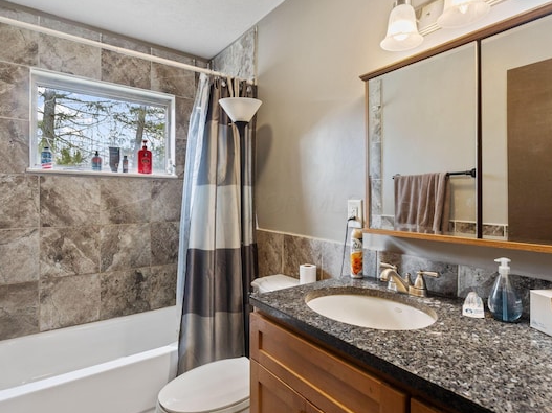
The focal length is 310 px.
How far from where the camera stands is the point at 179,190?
2.64 m

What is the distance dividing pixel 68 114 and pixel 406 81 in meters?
2.27

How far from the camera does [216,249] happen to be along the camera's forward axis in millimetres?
1911

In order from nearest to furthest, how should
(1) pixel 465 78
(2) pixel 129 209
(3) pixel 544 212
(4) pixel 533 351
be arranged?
(4) pixel 533 351 → (3) pixel 544 212 → (1) pixel 465 78 → (2) pixel 129 209

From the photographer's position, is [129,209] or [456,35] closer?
[456,35]

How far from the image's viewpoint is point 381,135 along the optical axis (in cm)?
130

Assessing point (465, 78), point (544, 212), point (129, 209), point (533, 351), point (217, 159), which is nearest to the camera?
point (533, 351)

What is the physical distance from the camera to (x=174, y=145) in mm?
2617

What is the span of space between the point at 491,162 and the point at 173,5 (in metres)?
2.04

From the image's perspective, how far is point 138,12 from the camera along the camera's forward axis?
210cm

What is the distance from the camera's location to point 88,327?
2.25 metres

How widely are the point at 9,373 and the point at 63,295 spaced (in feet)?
1.58

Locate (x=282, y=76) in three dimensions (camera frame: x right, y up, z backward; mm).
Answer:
(43, 810, -1951)

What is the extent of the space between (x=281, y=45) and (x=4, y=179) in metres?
1.89

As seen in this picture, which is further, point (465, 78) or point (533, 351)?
point (465, 78)

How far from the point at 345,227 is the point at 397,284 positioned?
0.43 meters

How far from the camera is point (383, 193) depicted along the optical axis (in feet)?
4.21

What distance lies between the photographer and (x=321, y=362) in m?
0.81

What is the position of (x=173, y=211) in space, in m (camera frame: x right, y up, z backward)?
(-0.83, -0.04, -2.61)

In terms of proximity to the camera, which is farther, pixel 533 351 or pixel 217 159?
pixel 217 159

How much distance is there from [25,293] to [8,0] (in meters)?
1.84

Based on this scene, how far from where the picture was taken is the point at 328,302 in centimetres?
116

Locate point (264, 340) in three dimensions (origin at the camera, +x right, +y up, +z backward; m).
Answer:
(-0.04, -0.44, -1.05)
